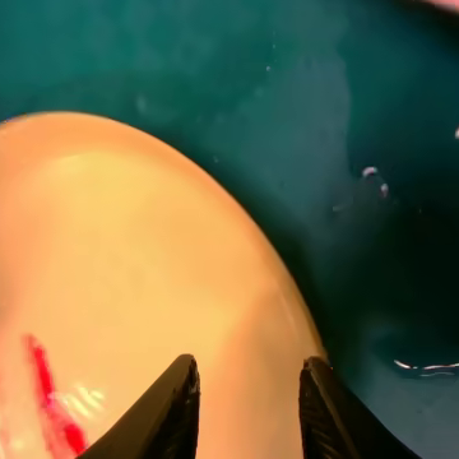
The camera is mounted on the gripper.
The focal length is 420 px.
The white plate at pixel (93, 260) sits 3 inches from the gripper's fingertips.
